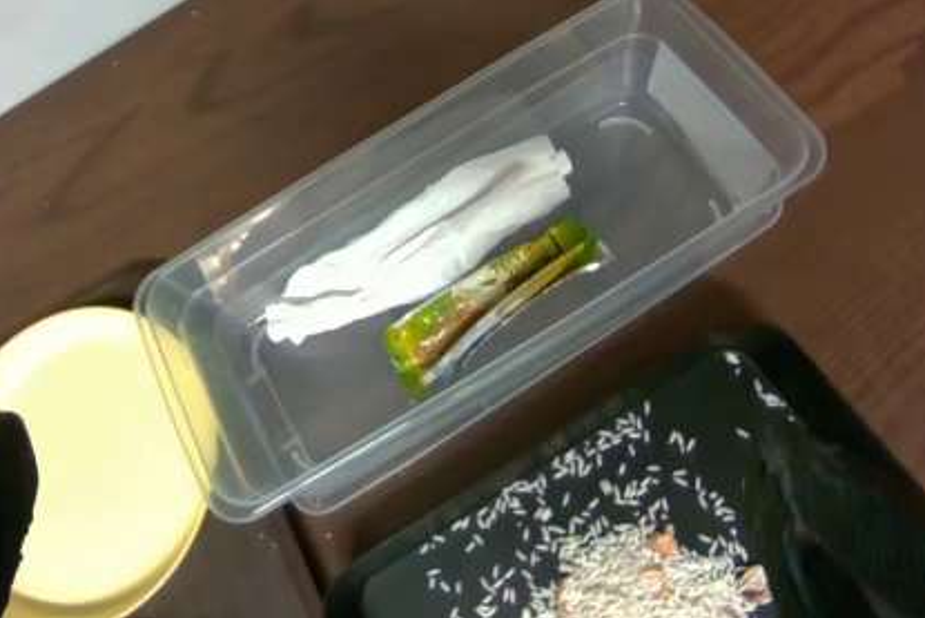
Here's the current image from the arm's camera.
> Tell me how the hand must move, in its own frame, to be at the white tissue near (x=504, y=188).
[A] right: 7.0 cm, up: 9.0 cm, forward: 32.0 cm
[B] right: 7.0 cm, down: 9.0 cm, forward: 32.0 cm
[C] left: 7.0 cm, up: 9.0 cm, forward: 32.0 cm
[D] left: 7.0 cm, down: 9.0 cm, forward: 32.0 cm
[B] right: 7.0 cm, down: 9.0 cm, forward: 32.0 cm
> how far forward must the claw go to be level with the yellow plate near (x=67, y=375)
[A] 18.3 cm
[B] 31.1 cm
[B] 31.1 cm
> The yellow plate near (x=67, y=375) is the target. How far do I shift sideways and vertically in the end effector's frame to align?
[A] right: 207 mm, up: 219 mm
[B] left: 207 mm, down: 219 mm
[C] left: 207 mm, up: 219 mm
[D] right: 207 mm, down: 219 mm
[B] left: 207 mm, down: 219 mm
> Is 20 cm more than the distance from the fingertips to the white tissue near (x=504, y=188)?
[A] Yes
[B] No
[B] No
